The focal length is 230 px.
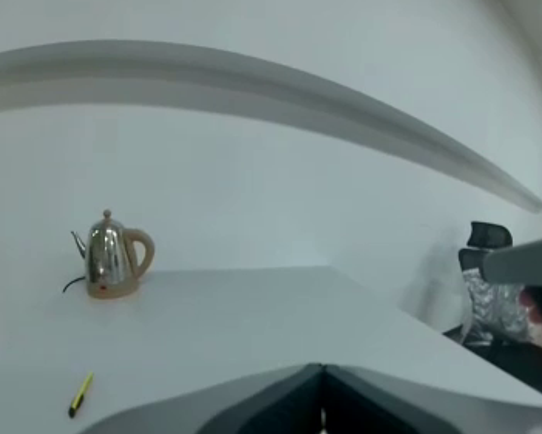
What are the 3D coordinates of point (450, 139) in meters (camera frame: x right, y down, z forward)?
(0.881, -0.431, 0.965)

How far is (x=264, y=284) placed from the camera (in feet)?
2.465

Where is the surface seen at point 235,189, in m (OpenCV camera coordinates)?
(-0.126, -0.099, 0.848)

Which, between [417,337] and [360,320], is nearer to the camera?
[417,337]

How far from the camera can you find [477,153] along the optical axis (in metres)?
1.027

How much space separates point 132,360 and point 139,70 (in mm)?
831

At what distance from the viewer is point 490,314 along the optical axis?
2.556ft

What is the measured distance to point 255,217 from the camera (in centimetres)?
88.3

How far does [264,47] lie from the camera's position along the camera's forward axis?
661mm

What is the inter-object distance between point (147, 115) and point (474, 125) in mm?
1550

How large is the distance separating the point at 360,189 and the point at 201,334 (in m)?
0.854

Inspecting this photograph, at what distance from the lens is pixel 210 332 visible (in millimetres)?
468

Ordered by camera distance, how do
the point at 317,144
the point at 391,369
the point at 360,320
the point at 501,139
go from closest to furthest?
the point at 391,369 < the point at 360,320 < the point at 317,144 < the point at 501,139

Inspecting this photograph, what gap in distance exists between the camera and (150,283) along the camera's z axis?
0.707 meters

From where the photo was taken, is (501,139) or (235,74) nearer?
(235,74)

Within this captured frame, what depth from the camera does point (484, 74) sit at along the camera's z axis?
992 mm

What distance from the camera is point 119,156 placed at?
2.382 feet

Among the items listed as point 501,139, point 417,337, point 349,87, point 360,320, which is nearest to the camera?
point 417,337

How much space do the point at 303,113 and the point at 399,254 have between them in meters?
0.864

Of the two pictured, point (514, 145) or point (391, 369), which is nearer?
point (391, 369)

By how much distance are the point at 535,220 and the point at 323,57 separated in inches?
132.37

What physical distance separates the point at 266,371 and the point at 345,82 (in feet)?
2.870

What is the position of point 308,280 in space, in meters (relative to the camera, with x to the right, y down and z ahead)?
(0.130, 0.227, 0.810)
